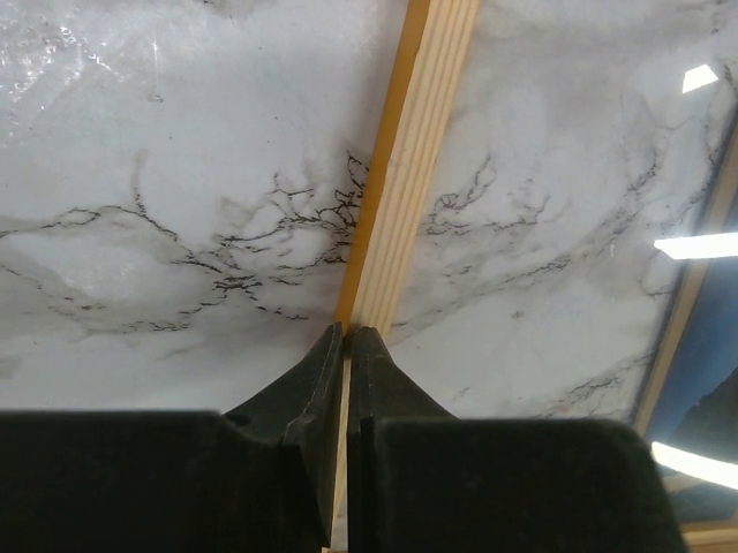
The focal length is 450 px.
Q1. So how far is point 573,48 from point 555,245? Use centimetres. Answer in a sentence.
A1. Point 573,48 and point 555,245 are 7 centimetres apart.

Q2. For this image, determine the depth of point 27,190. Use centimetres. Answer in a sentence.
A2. The range from the camera to point 27,190 is 12 centimetres.

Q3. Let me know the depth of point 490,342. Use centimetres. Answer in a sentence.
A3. Point 490,342 sits 20 centimetres from the camera.

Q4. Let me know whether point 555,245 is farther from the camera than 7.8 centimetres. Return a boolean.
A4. true

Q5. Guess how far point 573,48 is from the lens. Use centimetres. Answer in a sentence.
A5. From where the picture was taken, point 573,48 is about 16 centimetres away.

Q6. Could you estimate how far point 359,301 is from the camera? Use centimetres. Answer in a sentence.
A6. Point 359,301 lies at roughly 16 centimetres from the camera.

